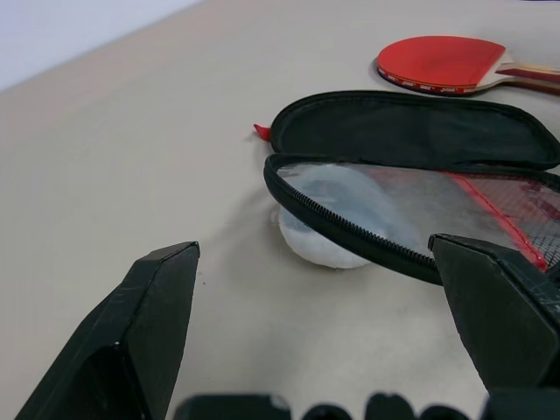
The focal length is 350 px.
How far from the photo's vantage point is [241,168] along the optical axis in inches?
11.81

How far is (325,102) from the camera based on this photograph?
1.178 feet

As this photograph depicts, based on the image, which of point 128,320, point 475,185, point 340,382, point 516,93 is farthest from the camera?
point 516,93

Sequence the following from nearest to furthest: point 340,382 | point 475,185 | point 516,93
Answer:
point 340,382, point 475,185, point 516,93

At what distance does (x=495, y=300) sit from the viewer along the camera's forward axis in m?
0.07

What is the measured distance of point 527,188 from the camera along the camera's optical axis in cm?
25.1

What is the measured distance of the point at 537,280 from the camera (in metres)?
0.07

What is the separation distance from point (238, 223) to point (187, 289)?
163 mm

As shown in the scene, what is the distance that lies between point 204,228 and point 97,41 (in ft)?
1.60

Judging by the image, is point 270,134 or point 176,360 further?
point 270,134

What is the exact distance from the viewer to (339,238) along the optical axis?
13.4cm

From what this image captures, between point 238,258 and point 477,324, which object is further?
point 238,258

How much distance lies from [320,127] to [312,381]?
23.0 cm

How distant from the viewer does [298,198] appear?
0.479 ft

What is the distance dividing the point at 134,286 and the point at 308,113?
0.31 metres

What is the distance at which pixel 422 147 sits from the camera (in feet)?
1.02

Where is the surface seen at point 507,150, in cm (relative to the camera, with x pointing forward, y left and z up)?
(30.0, -20.0, 5.3)

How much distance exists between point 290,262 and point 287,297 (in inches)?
0.98

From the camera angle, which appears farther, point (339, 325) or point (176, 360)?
point (339, 325)

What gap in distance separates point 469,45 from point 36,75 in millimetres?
585

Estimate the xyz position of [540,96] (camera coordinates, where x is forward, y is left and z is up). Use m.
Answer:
(0.363, -0.278, 0.123)

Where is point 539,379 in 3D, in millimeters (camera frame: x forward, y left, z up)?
(61, -46, -30)

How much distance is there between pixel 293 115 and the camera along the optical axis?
0.34 meters
